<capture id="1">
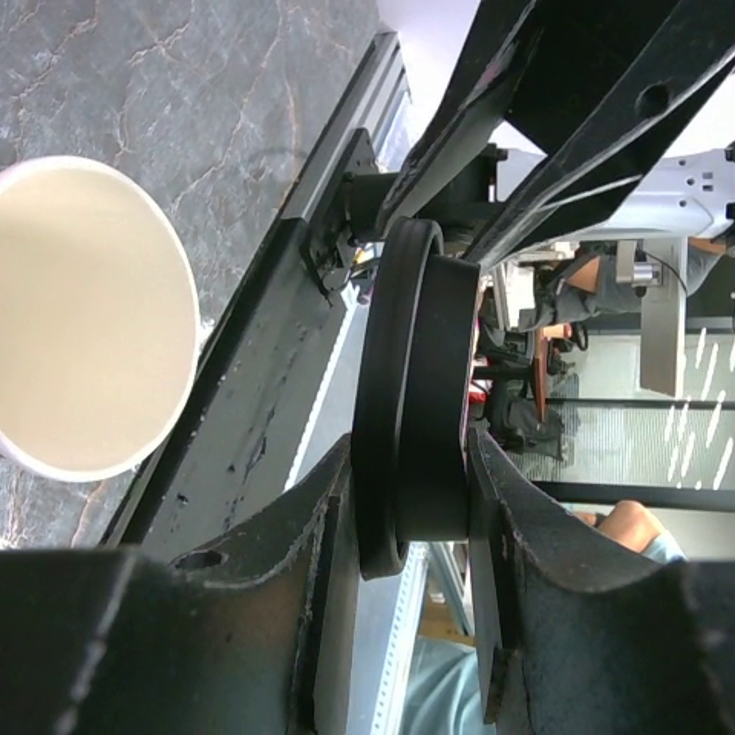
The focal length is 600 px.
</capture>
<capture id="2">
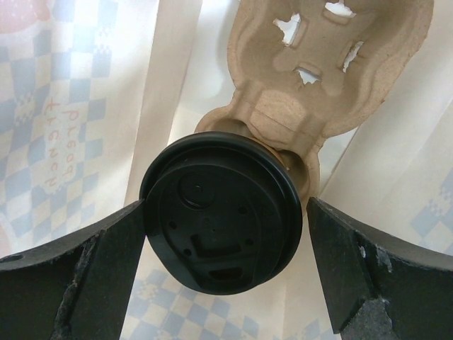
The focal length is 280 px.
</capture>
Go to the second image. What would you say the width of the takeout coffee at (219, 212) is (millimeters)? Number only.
78
